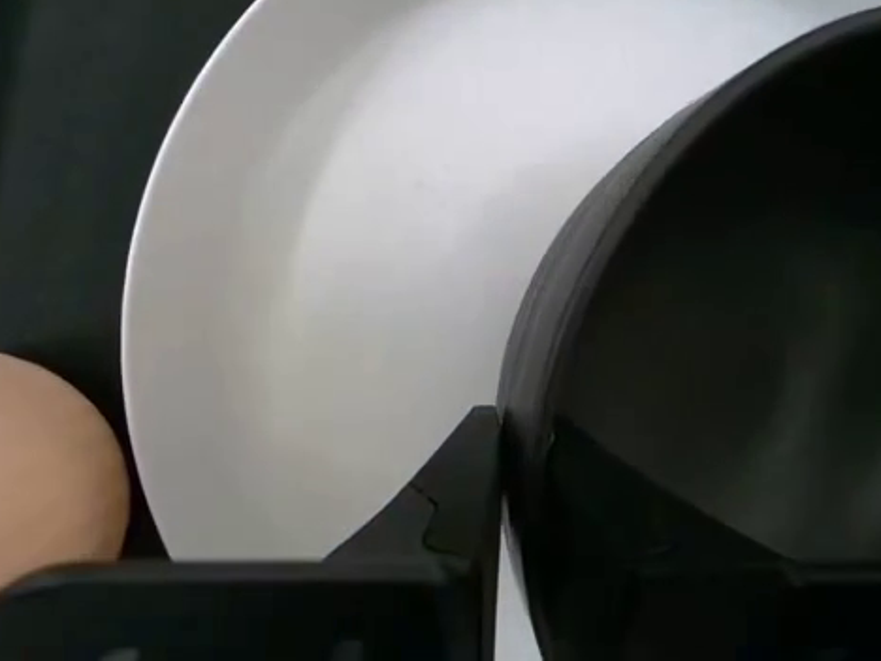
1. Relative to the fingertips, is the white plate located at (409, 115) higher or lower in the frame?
Higher
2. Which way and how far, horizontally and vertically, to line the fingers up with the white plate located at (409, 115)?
Left 0.027 metres; up 0.052 metres
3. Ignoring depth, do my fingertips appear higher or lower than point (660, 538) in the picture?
Higher
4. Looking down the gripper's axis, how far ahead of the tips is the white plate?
About 0.118 metres
